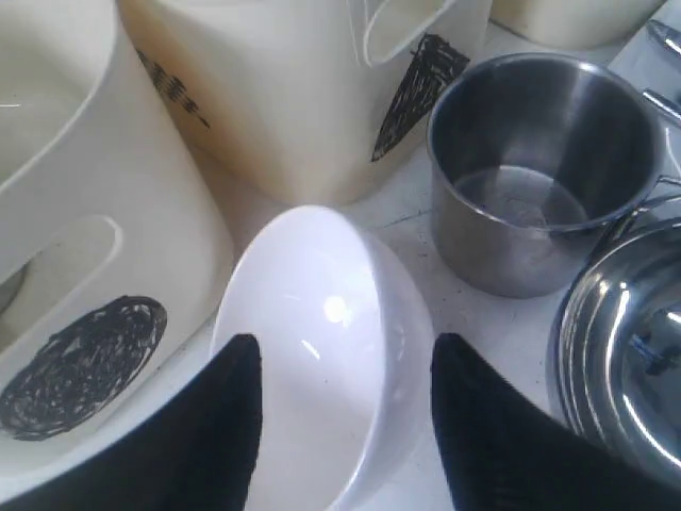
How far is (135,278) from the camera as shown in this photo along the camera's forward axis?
0.188 m

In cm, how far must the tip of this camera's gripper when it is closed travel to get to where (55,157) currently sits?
8.9

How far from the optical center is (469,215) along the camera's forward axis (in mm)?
191

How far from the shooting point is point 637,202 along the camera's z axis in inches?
7.23

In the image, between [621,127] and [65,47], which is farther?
[65,47]

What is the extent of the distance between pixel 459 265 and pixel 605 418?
0.087 metres

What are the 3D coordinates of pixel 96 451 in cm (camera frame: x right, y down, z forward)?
(-3.3, 3.0, 7.2)

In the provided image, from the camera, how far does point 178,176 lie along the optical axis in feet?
0.615

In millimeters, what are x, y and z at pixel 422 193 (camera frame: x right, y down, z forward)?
(44, -20, 277)

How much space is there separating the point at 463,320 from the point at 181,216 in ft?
0.435

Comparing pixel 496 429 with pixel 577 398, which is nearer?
pixel 496 429

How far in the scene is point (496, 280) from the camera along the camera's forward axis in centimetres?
23.0

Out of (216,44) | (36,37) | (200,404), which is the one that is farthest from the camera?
(36,37)

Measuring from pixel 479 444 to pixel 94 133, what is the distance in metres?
0.119

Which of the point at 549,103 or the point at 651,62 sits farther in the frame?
the point at 651,62

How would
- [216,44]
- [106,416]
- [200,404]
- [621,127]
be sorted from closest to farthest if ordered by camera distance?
[200,404]
[216,44]
[621,127]
[106,416]

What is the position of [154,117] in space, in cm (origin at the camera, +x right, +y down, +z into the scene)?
(-5.9, -3.6, 16.8)

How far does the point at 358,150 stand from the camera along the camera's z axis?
23.4cm

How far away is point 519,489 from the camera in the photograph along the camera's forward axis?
79mm

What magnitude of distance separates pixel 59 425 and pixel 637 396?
0.696ft

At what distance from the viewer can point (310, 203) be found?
0.266 meters

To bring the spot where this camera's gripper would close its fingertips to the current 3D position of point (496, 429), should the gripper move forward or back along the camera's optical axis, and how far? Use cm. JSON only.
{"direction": "back", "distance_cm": 3.1}

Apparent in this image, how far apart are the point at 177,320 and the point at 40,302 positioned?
0.300 ft

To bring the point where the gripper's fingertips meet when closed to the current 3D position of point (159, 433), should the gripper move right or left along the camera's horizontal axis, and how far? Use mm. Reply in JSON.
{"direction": "left", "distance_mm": 28}

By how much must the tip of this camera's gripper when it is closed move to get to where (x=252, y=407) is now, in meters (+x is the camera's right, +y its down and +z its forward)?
(-0.020, 0.006, -0.007)

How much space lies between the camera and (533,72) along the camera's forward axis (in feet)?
0.736

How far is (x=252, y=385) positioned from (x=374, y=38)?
0.127 meters
